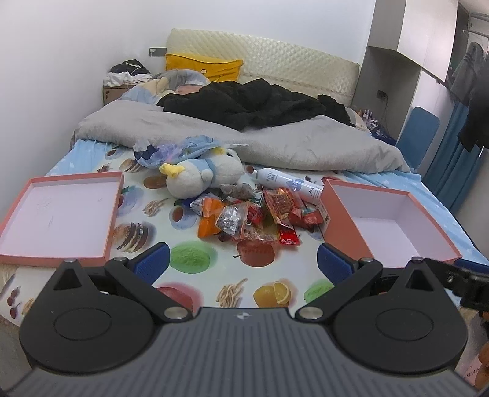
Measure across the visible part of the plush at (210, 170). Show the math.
True size ≈ 21.5 cm
Edges: (166, 184), (241, 161)
Apparent size = sqrt((241 - 166)^2 + (184 - 161)^2) = 78 px
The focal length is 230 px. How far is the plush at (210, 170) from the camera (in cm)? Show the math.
Distance = focal length * true size / apparent size = 230 * 21.5 / 78 = 63.4 cm
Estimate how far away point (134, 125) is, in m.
0.769
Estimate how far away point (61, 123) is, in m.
1.076
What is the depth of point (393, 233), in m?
0.611
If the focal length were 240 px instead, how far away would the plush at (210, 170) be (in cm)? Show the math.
Distance = focal length * true size / apparent size = 240 * 21.5 / 78 = 66.2 cm
